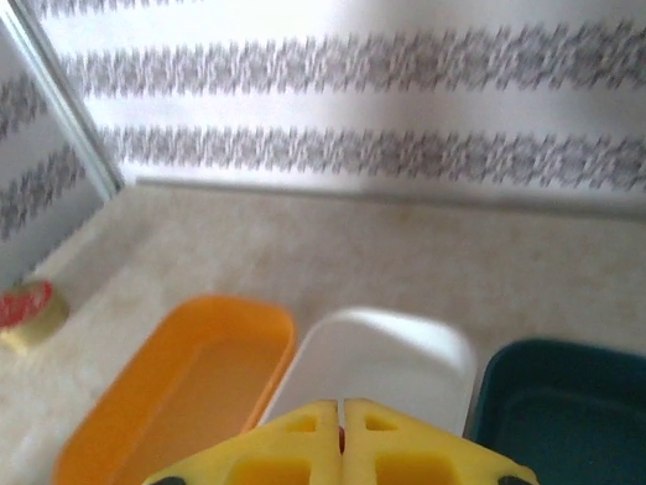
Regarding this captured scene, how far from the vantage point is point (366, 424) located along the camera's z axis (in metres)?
0.080

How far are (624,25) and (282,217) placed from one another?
1.612ft

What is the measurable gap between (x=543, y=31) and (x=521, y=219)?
0.234 m

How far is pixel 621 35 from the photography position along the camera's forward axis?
1.602ft

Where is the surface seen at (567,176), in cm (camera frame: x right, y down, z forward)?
(31.2, -8.4, 61.0)

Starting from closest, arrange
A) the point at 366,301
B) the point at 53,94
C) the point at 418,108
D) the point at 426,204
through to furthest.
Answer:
the point at 366,301, the point at 418,108, the point at 426,204, the point at 53,94

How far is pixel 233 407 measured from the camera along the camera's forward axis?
19.97 inches

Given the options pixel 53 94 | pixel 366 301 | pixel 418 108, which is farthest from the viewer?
pixel 53 94

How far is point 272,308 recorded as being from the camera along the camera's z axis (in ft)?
1.747

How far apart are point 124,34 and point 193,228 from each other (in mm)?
308

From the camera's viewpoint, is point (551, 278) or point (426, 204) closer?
point (551, 278)

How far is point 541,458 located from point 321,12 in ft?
1.765

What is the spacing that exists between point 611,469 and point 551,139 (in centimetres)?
37.3

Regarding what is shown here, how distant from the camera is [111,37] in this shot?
0.745m

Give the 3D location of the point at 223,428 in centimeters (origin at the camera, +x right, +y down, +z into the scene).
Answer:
(-10.0, 18.7, 49.1)

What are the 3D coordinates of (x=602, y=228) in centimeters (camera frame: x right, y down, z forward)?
(34.9, -1.8, 59.6)

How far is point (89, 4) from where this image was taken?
0.718 metres

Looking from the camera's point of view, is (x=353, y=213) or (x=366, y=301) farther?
(x=353, y=213)

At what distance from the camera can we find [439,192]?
2.296ft

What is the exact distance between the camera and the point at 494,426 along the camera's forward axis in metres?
0.426

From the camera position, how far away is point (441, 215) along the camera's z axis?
26.61 inches

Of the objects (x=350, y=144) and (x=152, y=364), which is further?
(x=350, y=144)

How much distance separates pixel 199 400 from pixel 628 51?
58.3cm
